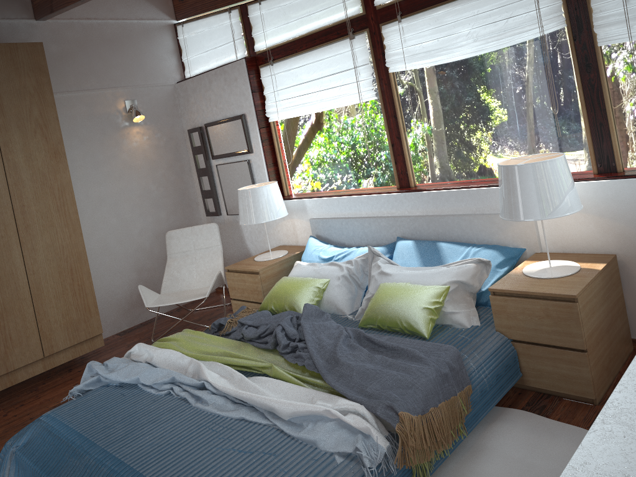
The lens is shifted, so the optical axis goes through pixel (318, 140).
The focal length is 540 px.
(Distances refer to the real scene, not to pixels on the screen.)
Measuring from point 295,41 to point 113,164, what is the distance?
208cm

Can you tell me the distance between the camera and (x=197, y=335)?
328cm

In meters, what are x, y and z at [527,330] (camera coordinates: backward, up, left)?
(-2.60, -0.91, -1.01)

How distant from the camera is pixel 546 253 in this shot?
3.10 m

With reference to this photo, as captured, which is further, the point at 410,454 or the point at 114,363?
the point at 114,363

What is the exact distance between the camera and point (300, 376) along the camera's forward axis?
2.49m

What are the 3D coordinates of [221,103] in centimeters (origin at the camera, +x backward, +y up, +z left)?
(-508, 34, 91)

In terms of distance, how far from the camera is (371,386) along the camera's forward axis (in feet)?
7.03

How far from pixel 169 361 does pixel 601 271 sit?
91.1 inches

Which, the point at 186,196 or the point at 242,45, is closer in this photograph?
the point at 242,45

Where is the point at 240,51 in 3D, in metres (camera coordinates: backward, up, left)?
(-4.94, 0.81, 0.71)

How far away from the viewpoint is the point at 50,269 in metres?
3.99

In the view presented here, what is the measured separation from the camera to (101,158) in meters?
4.96

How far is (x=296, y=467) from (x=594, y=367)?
57.1 inches

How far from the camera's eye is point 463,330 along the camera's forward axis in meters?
2.80

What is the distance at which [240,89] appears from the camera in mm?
4856

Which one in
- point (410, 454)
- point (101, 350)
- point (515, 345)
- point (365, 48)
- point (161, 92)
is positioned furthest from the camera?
point (161, 92)

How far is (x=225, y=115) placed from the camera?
5.07 m

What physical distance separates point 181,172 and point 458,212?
10.0 ft

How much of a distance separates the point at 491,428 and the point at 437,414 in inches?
19.6

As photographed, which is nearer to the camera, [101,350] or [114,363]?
[114,363]

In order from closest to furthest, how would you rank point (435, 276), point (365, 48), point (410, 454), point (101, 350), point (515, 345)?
point (410, 454) → point (515, 345) → point (435, 276) → point (365, 48) → point (101, 350)

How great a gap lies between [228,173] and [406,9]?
7.75 feet
